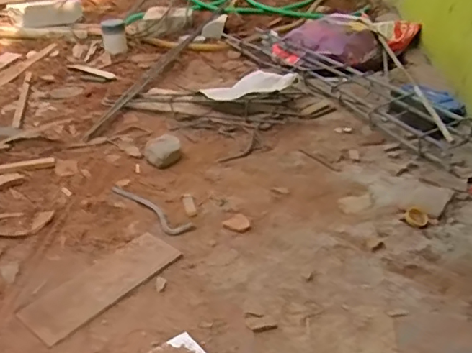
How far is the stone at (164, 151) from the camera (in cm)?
127.6
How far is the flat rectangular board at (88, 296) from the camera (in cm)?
89.4
